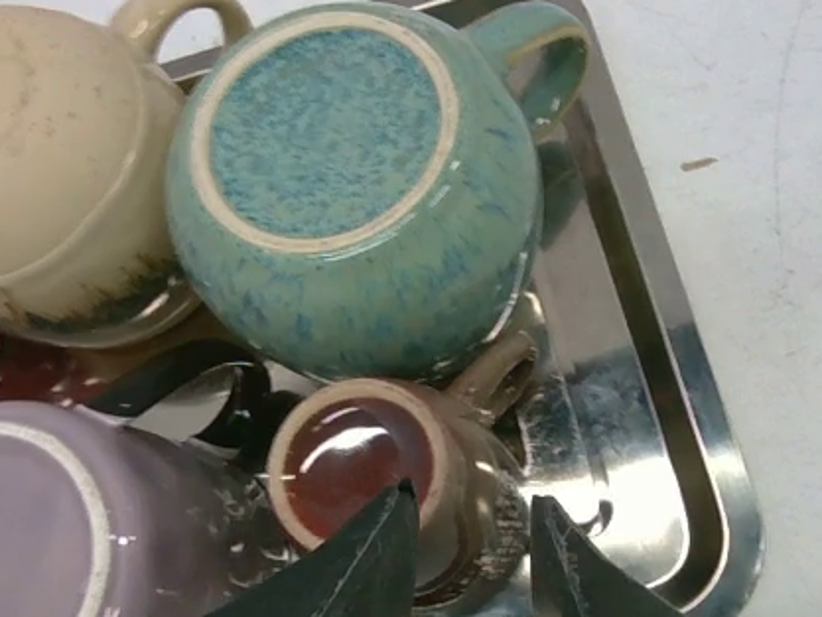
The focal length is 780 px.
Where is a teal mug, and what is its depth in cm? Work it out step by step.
Position in the image: (355, 192)
Opposite edges: (168, 191), (541, 191)
Size in pixels = 541 - 168 = 373 px
Actual size ≈ 9.8 cm
Distance = focal length * actual size / size in pixels = 780 * 9.8 / 373 = 20.5 cm
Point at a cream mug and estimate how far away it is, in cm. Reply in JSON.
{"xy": [22, 119], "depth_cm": 20.4}
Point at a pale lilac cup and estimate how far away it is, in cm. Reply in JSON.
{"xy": [58, 533], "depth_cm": 17.6}
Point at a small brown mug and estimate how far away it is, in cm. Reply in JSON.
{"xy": [365, 434], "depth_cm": 17.4}
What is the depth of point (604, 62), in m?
0.289
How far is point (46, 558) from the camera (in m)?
0.175
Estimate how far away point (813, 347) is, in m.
0.255
